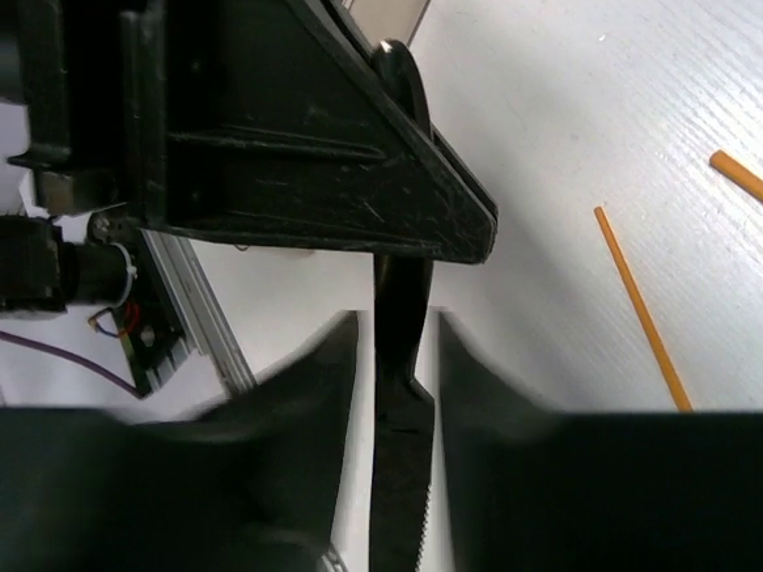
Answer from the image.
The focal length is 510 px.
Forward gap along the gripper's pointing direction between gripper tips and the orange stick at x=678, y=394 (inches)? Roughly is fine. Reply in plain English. Along where the gripper points, the separation between its tips and the orange stick at x=678, y=394 is 1 in.
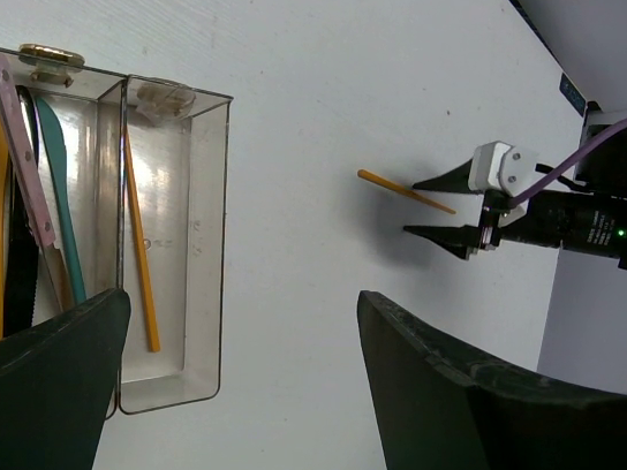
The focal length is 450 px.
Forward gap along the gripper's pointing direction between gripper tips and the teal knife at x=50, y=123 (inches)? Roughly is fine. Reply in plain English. Along where the gripper points, the separation between its tips and the teal knife at x=50, y=123 is 7 in.
